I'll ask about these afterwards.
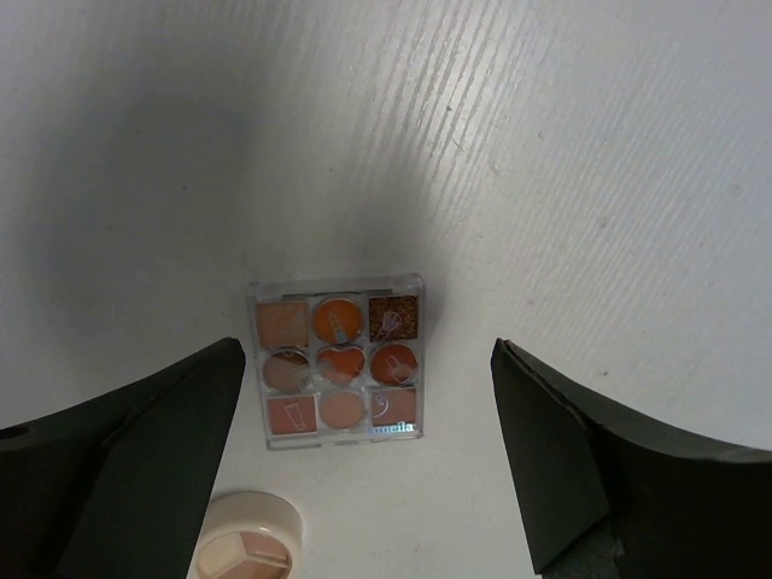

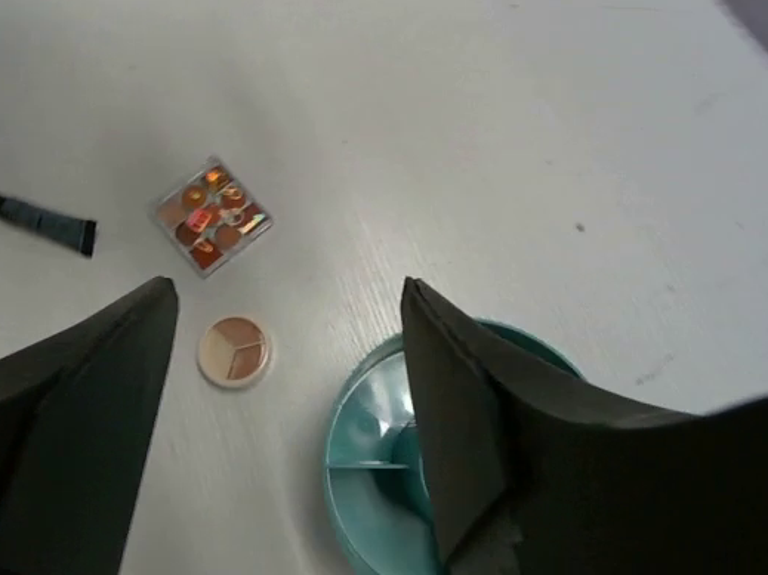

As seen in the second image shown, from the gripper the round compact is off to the left.
